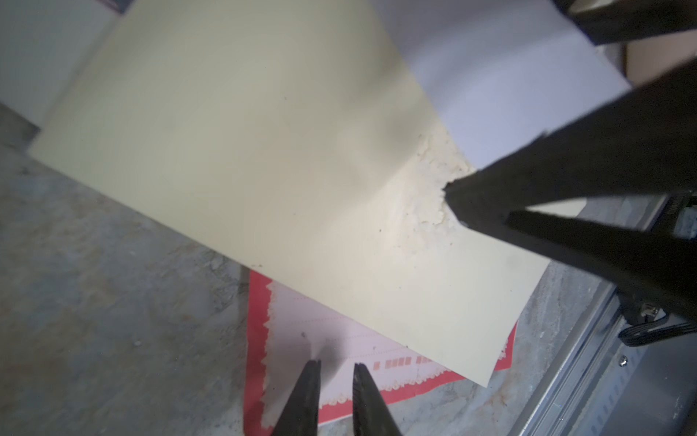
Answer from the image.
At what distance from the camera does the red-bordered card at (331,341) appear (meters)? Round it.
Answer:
0.10m.
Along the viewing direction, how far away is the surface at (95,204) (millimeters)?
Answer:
Its depth is about 63mm.
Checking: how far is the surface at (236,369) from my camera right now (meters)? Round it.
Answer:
It's about 0.09m away.
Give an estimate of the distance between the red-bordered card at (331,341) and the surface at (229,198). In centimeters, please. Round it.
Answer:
Around 7cm.
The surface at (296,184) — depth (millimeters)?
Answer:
Roughly 86mm.
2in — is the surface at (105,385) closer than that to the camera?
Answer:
nope
